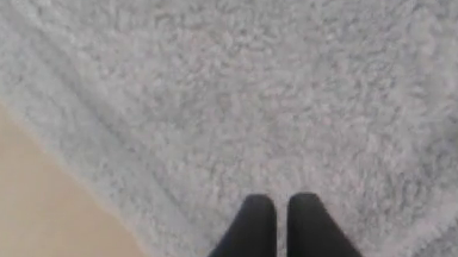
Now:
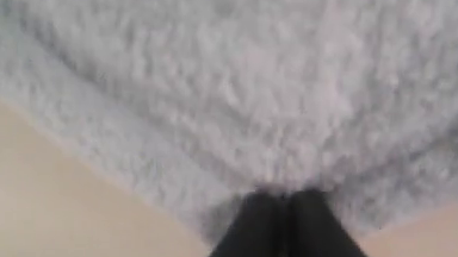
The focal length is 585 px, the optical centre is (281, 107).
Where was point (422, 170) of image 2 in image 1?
out of view
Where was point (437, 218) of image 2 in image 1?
out of view
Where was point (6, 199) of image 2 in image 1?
out of view
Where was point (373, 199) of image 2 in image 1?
out of view
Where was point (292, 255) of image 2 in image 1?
on the gripper
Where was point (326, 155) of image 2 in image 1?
out of view
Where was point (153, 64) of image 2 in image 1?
out of view
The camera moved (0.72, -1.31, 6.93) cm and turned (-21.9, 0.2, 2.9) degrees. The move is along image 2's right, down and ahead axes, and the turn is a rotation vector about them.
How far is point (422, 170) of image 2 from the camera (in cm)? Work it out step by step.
Same point in image 1: out of view, so can't triangulate
Depth by eye ≈ 11.2 cm
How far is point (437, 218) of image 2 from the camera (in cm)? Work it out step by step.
Same point in image 1: out of view, so can't triangulate
Depth by eye ≈ 11.7 cm
